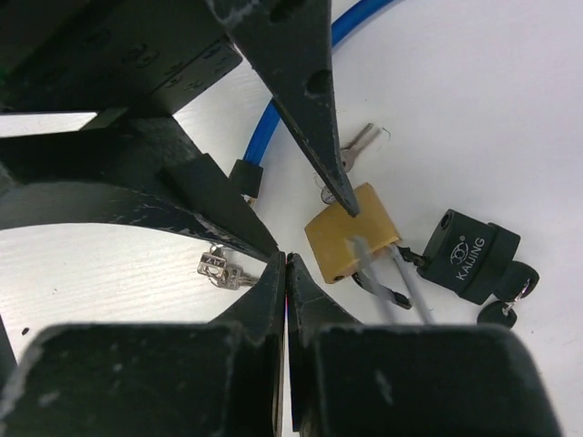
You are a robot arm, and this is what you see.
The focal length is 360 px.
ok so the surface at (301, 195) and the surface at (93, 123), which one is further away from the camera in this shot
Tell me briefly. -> Looks like the surface at (301, 195).
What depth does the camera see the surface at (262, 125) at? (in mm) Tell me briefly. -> I'd say 238 mm.
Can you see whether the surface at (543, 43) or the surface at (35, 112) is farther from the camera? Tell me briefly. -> The surface at (543, 43), by depth.
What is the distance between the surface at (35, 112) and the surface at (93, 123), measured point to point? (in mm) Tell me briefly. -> My estimate is 39 mm.
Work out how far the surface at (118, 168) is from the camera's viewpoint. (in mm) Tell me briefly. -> It's 90 mm away.
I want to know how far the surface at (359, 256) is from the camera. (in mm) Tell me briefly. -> That's 221 mm.
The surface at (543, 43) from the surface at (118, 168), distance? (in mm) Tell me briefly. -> Around 302 mm.
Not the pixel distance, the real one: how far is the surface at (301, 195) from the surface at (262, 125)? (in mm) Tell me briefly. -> About 56 mm, straight-line.
